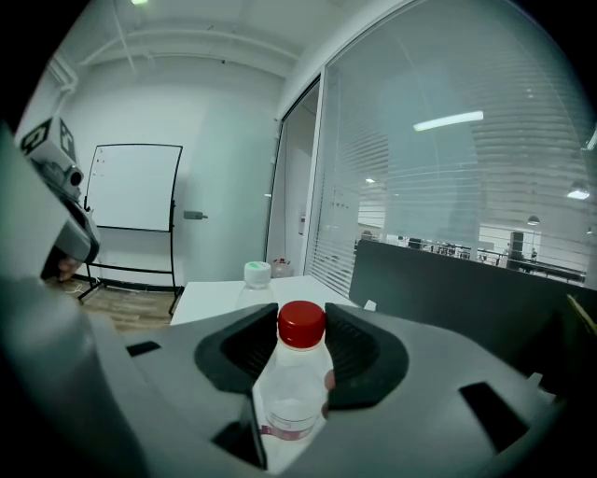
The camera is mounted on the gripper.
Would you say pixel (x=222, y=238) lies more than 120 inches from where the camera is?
No
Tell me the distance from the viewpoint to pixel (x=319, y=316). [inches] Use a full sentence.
From where the picture was taken, pixel (x=319, y=316) is about 4.0 inches away.
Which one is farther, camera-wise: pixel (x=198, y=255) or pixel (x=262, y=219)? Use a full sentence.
Of the pair pixel (x=198, y=255) and pixel (x=262, y=219), the one farther out is pixel (x=262, y=219).
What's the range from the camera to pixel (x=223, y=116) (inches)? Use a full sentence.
The camera sees pixel (x=223, y=116) at a depth of 47.2 inches.
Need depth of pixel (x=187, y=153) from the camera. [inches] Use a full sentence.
The depth at pixel (x=187, y=153) is 43.0 inches.
